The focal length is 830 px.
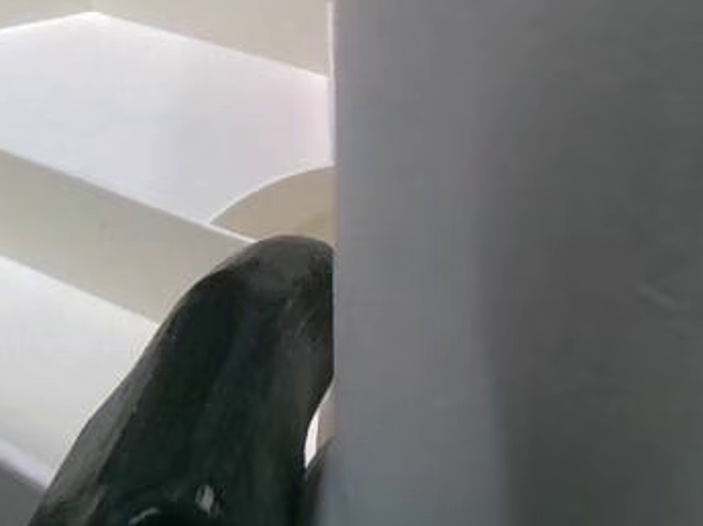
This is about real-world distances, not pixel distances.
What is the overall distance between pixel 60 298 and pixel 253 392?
0.136 meters

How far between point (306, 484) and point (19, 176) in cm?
13.4

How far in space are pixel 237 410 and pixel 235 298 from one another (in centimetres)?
1.3

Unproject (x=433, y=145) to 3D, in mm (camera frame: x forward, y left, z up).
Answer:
(53, -5, 8)

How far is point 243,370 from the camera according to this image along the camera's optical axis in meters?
0.067

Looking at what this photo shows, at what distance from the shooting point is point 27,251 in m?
0.195

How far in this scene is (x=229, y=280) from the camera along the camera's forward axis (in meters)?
0.077

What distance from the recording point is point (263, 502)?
0.066 m

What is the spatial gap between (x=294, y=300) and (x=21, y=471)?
0.258 ft

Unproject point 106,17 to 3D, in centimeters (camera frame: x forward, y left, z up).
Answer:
(29.0, 8.6, 8.7)

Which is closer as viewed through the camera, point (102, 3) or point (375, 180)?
point (375, 180)

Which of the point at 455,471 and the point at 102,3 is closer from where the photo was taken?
the point at 455,471

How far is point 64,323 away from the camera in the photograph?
184mm

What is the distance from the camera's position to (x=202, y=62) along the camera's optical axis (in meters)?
0.269

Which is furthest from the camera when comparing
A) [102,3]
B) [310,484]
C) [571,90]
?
[102,3]

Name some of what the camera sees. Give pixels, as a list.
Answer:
- leg (689, 94)

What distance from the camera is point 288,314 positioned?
0.074 meters

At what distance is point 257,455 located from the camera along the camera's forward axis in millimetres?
66
